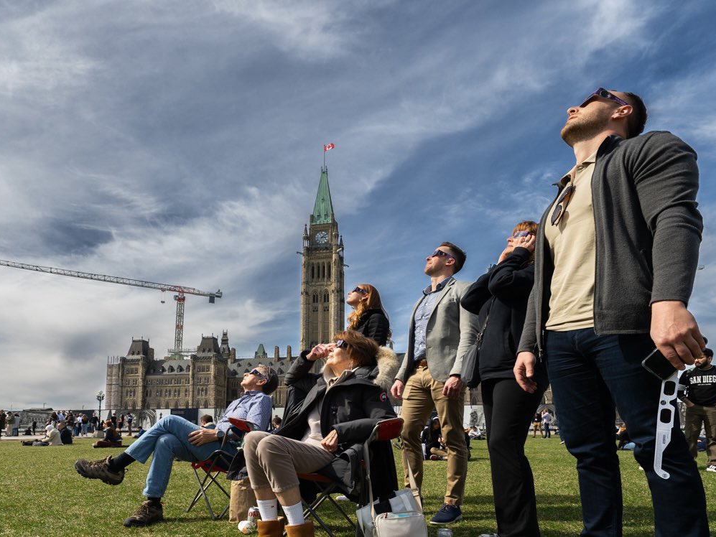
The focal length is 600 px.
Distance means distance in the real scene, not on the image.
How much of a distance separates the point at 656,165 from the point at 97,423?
5922 cm

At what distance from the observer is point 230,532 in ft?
16.5

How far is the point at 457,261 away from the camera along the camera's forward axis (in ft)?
20.6

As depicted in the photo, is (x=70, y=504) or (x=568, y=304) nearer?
(x=568, y=304)

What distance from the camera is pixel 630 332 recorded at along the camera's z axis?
2.55 metres

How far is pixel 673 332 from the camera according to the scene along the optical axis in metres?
2.25

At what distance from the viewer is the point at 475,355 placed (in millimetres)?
4568

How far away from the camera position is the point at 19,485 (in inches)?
333

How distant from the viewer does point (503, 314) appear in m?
4.27

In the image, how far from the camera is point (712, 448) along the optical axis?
34.2 ft

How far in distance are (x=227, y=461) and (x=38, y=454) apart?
14.1 m

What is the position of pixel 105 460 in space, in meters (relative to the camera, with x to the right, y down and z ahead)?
(-2.37, 1.80, 5.61)

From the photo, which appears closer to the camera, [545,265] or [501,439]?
[545,265]

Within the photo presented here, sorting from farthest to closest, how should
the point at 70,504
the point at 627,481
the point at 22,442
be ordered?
the point at 22,442 > the point at 627,481 > the point at 70,504

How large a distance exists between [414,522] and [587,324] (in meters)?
1.73

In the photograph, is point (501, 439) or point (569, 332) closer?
point (569, 332)

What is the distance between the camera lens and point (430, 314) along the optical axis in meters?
5.94

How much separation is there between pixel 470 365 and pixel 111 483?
11.9ft

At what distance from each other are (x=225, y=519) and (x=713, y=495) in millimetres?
5469

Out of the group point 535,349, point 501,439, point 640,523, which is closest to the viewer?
point 535,349

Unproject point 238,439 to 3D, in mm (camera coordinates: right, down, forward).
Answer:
(-1144, 1639, 5735)

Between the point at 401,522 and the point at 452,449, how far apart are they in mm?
1951

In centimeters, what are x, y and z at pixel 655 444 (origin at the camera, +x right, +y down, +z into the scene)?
(122, 72, 244)
